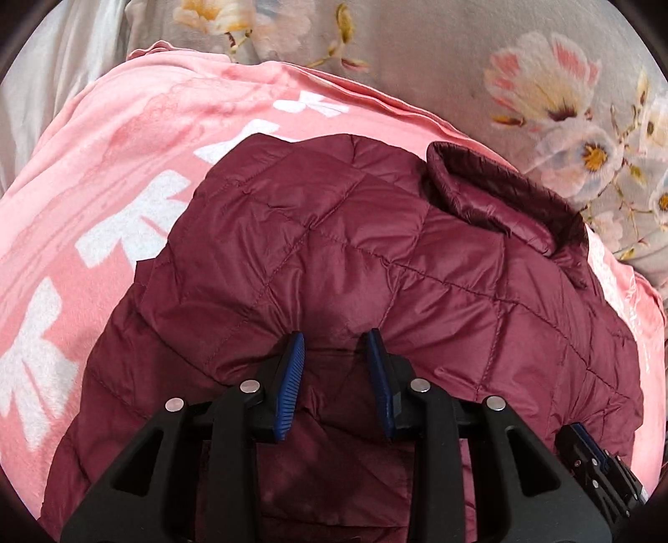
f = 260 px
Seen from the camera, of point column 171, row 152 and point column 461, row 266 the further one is point column 171, row 152.
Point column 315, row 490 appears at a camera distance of 71 millimetres.
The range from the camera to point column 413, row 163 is 238 millimetres.
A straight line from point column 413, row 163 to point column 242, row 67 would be 331 millimetres long.
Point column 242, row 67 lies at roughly 306 millimetres from the camera.
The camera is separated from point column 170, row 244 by 123 millimetres.
